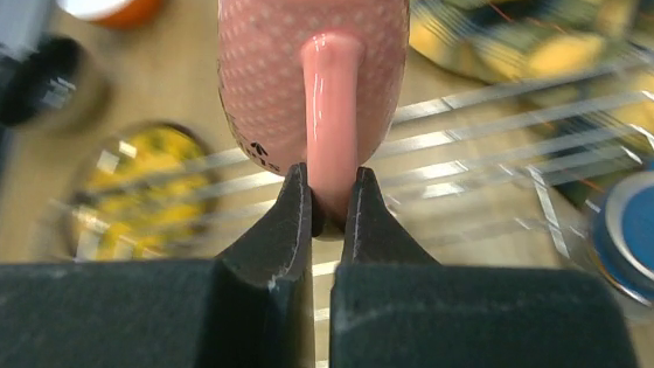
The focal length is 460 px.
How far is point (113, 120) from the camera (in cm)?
48.6
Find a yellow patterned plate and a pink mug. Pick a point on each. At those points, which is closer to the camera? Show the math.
Yellow patterned plate: at (131, 226), depth ≈ 41.1 cm
Pink mug: at (314, 15), depth ≈ 11.0 cm
Compare the depths: 11.0 < 41.1
Answer: pink mug
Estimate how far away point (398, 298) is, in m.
0.032
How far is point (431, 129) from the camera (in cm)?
37.8
